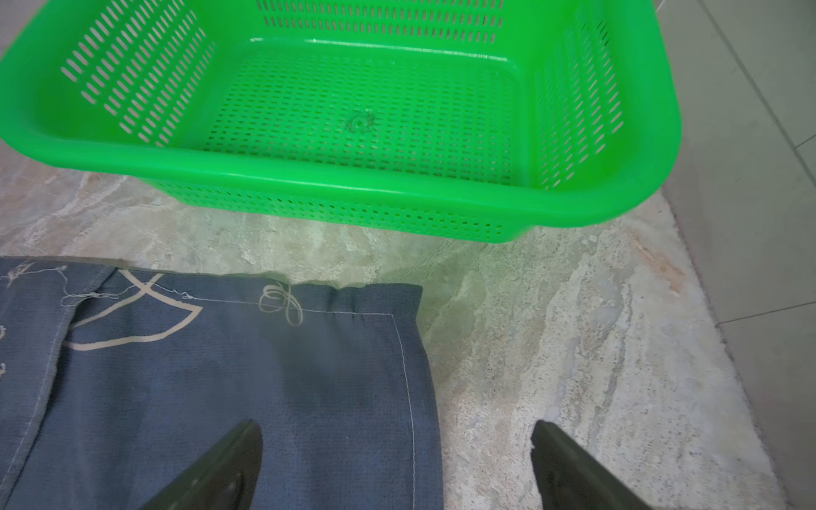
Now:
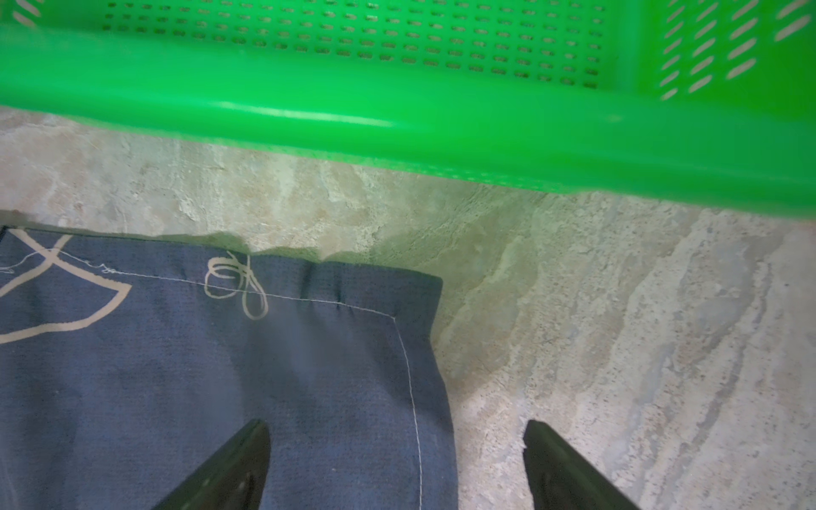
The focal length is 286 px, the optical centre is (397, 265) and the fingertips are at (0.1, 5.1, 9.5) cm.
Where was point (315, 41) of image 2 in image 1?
[339, 159]
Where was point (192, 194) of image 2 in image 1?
[252, 247]
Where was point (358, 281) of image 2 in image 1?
[368, 295]
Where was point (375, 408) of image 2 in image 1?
[378, 391]
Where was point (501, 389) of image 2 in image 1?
[468, 372]
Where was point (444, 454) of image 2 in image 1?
[429, 414]
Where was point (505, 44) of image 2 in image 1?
[454, 162]
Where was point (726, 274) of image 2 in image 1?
[604, 291]
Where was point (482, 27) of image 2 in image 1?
[440, 154]
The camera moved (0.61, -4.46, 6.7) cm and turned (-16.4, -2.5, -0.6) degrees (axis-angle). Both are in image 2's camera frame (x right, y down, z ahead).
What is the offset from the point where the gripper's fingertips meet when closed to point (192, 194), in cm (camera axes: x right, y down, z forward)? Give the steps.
In image 1: (252, 247)
Lens distortion: small
Corrected for the turn = (252, 247) rotated by (16.4, 2.5, 0.6) degrees = (260, 161)
Parallax in x = 260 − 192 = 68 px
Pixels from centre = 260 − 397 = -137 px
Depth = (focal length × move right − pixels from centre × move ahead) ÷ parallax = (286 × 0.61 − (-137) × 6.7) ÷ 68 = (174.46 − (-917.9)) ÷ 68 = 1092.36 ÷ 68 = 16.1 cm
Right of the camera ≈ -11.6 cm
Down from the camera ≈ -3.7 cm
Offset = (right, down, depth) − fingertips = (-11.6, -3.7, 16.1) − (0.1, 5.1, 9.5) = (-11.7, -8.8, 6.6) cm
Would the fingertips close on that exact spot? no
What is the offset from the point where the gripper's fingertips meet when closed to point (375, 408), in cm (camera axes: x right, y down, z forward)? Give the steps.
In image 1: (378, 391)
Lens distortion: small
Corrected for the turn = (378, 391) rotated by (16.4, 2.5, 0.6) degrees = (391, 302)
Parallax in y = 302 − 408 = -106 px
Pixels from centre = 302 − 265 = 37 px
Depth = (focal length × move down − pixels from centre × move ahead) ÷ parallax = (286 × (-4.46) − 37 × 6.7) ÷ (-106) = (-1275.56 − 247.9) ÷ (-106) = -1523.46 ÷ (-106) = 14.4 cm
Right of the camera ≈ -1.1 cm
Down from the camera ≈ 6.7 cm
Offset = (right, down, depth) − fingertips = (-1.1, 6.7, 14.4) − (0.1, 5.1, 9.5) = (-1.2, 1.6, 4.9) cm
Would the fingertips close on that exact spot? no
